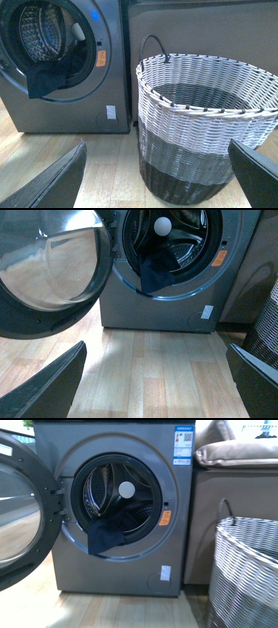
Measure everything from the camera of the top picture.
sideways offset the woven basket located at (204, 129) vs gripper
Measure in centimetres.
11.9 centimetres to the right
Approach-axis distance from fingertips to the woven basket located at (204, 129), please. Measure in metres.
approximately 0.195 metres
